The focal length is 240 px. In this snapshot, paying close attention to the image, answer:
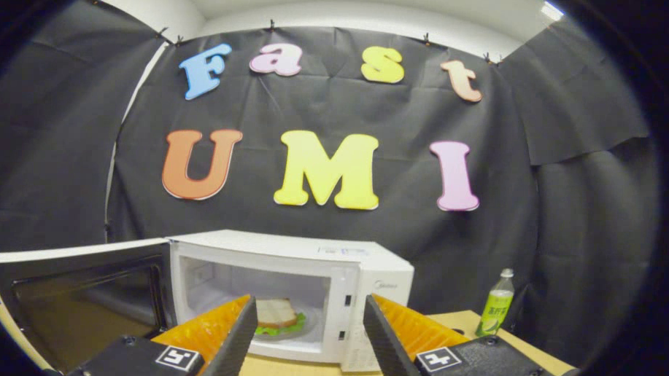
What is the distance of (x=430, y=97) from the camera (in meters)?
0.863

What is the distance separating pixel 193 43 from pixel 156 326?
1.183 metres

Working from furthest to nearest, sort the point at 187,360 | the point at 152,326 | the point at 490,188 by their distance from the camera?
the point at 490,188 → the point at 152,326 → the point at 187,360

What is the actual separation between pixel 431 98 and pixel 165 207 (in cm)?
111.4

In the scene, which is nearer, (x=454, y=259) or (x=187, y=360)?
(x=187, y=360)

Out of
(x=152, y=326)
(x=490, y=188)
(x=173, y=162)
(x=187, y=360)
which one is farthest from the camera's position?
(x=490, y=188)

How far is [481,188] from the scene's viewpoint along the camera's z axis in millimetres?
771

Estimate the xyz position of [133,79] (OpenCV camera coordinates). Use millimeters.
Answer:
(-813, -567, 597)

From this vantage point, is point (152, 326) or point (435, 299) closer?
point (152, 326)

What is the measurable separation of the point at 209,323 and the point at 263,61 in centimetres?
101.5

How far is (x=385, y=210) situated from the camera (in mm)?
770

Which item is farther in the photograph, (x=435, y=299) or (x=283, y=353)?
(x=435, y=299)

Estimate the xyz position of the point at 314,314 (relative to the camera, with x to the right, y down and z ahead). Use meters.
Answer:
(-0.041, 0.347, 0.490)

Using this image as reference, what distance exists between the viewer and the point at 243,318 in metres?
0.104

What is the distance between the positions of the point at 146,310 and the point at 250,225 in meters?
0.473

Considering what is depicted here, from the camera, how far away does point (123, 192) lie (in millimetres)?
560

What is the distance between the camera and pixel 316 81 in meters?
0.847

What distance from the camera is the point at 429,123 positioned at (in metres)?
0.838

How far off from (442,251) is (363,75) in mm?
834

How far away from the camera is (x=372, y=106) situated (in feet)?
2.798

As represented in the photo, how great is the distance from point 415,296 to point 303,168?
0.635 metres

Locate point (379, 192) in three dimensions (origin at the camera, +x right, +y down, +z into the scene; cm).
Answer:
(15.5, 1.4, 78.7)

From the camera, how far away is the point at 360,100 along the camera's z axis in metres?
0.854
